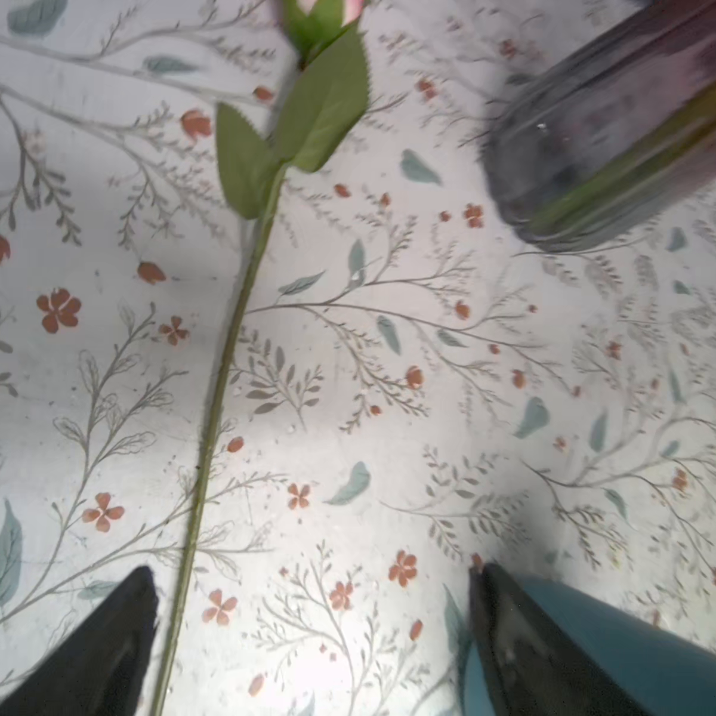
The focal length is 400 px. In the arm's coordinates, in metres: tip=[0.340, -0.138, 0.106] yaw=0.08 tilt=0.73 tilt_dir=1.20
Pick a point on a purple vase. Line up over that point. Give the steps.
Purple vase: at (608, 154)
Going straight down, the gripper lands at: (238, 514)
Gap right in the image ≈ 0.164 m
Gap up in the image ≈ 0.161 m
Image right, in the arm's axes = (cos(yaw), sin(yaw)) = (cos(0.08), sin(0.08)) = (0.997, 0.080)
Image up, in the arm's axes = (-sin(yaw), cos(yaw)) = (-0.080, 0.997)
Move = gap right × image right + gap up × image up = 0.164 × (0.997, 0.080) + 0.161 × (-0.080, 0.997) = (0.151, 0.174) m
Goal = tip + move = (0.340, -0.138) + (0.151, 0.174) = (0.491, 0.036) m
Distance to move = √(0.151² + 0.174²) = 0.230 m
Lined up already (within 0.02 m)? 0.230 ≥ 0.02, so no
